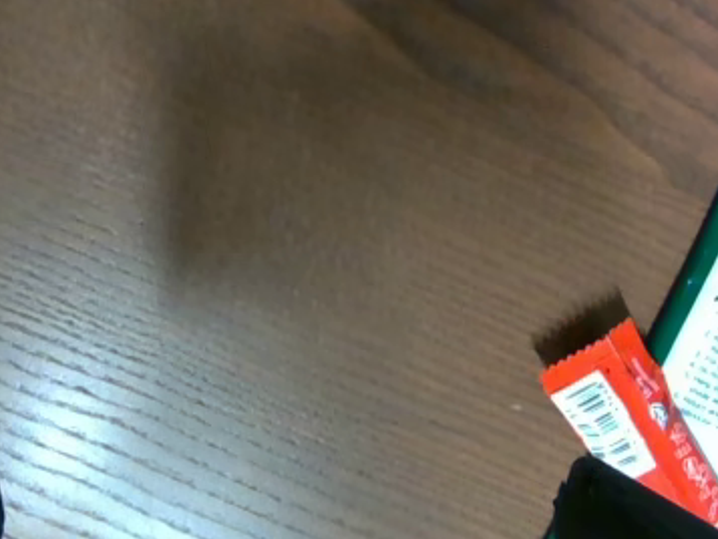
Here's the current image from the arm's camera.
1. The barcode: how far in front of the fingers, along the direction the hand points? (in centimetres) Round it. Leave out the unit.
8
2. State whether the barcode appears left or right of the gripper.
right
